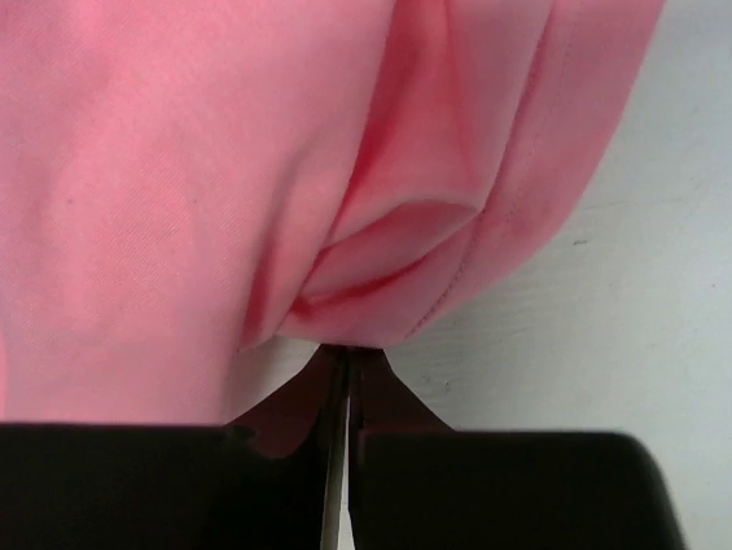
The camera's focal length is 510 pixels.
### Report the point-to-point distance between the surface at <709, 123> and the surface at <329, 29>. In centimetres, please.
~9.3cm

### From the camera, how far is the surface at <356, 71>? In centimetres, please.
~9.8cm

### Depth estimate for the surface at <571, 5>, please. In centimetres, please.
~10.1cm

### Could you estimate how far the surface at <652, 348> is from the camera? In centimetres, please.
~14.3cm

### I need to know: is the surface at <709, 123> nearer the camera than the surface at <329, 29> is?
no

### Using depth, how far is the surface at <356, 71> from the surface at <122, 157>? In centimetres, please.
~5.3cm

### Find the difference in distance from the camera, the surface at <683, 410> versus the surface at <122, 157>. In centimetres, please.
~4.2cm

